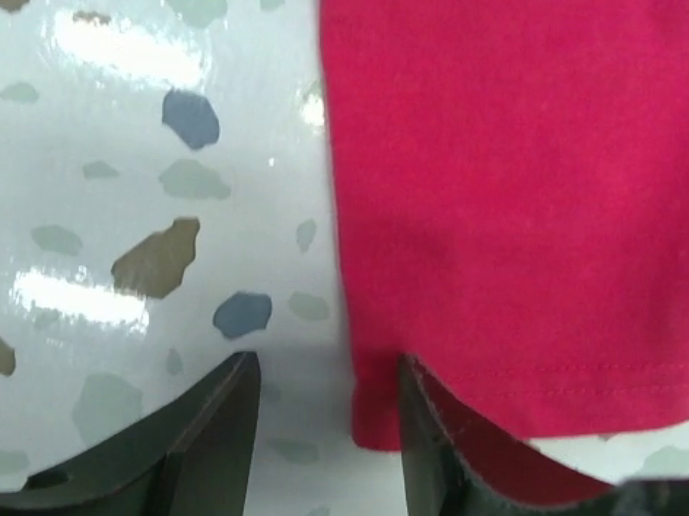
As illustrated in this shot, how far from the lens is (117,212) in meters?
0.140

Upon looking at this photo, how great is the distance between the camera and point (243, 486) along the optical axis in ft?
0.391

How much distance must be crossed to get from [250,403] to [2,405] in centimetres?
6.4

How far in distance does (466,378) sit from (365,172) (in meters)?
0.064

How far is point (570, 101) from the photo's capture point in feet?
0.501

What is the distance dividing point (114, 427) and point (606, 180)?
0.149m

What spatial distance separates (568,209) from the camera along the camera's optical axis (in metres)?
0.157

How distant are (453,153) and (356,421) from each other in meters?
0.077

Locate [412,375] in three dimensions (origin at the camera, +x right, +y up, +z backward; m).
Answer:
(0.015, -0.026, -0.123)

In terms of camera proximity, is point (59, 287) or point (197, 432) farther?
point (59, 287)

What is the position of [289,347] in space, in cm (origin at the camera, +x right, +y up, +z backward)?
(-1.5, -2.4, -15.2)

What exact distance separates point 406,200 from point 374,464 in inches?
2.96

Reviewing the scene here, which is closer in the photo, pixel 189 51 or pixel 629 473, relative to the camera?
pixel 189 51

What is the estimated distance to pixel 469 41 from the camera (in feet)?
0.482

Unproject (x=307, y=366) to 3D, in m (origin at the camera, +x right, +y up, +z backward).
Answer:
(-0.010, -0.029, -0.153)

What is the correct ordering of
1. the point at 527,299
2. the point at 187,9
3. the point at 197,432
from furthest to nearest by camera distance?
the point at 527,299 → the point at 187,9 → the point at 197,432

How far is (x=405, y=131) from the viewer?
14.7 cm

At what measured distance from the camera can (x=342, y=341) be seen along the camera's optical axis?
154mm

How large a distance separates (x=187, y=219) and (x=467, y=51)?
0.084m

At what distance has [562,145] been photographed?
154 millimetres

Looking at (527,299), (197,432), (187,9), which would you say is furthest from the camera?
(527,299)

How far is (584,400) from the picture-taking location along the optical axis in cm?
16.6

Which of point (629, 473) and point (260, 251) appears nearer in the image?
point (260, 251)
